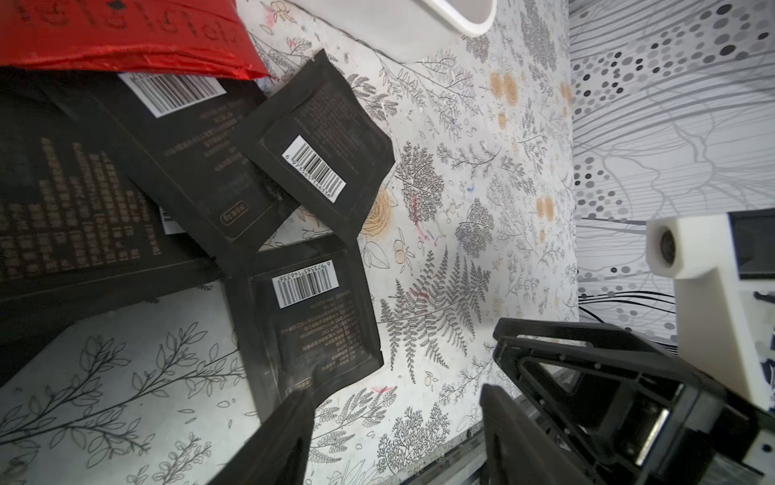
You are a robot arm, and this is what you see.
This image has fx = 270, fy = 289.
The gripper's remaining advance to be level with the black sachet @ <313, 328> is 5.6cm.
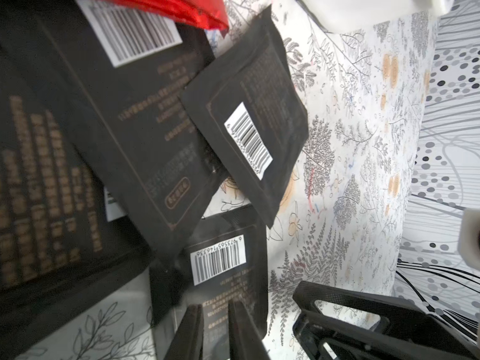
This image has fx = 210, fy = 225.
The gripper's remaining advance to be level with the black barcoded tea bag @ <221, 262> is 2.7cm.
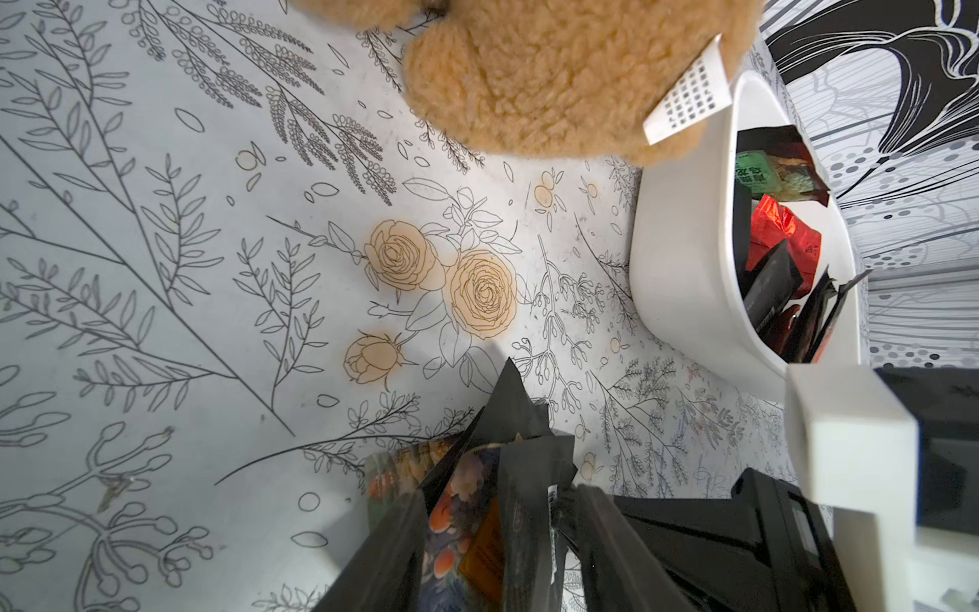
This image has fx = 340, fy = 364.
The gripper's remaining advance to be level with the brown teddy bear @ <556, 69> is 6.7cm.
